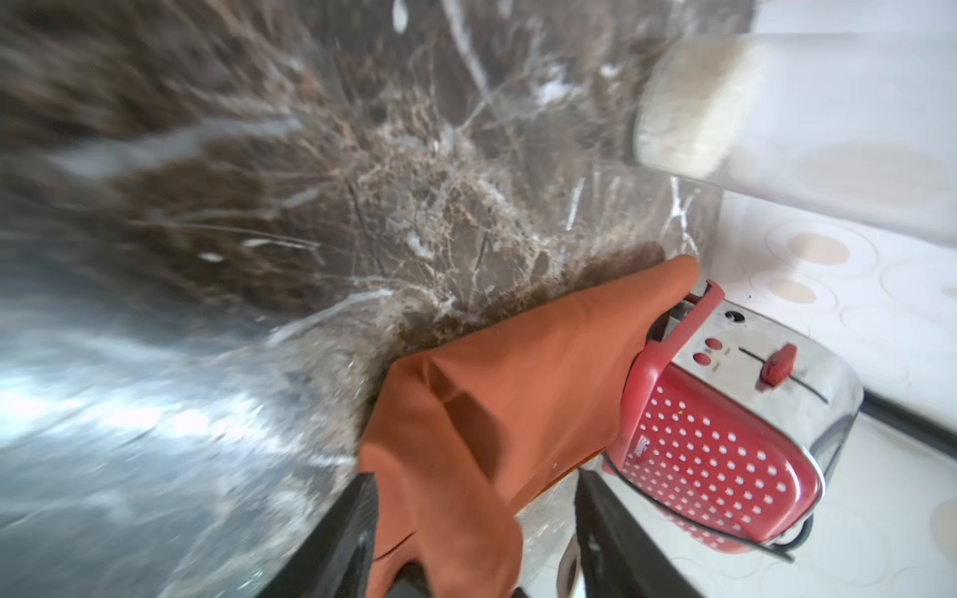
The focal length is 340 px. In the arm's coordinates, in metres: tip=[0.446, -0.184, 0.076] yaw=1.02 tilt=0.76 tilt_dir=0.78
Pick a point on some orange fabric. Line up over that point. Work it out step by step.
Orange fabric: at (496, 409)
Spot straight below the gripper: (390, 387)
Gap right in the image ≈ 0.046 m
Gap up in the image ≈ -0.042 m
Image right, in the arm's axes = (cos(yaw), sin(yaw)) = (cos(1.02), sin(1.02)) = (0.523, 0.852)
Image up, in the arm's axes = (-sin(yaw), cos(yaw)) = (-0.852, 0.523)
Move = gap right × image right + gap up × image up = 0.046 × (0.523, 0.852) + (-0.042) × (-0.852, 0.523) = (0.060, 0.017) m
Target = tip + move = (0.446, -0.184) + (0.060, 0.017) = (0.506, -0.167) m
Distance to move = √(0.060² + 0.017²) = 0.062 m
Lined up to begin with (within 0.02 m)? 0.062 ≥ 0.02, so no
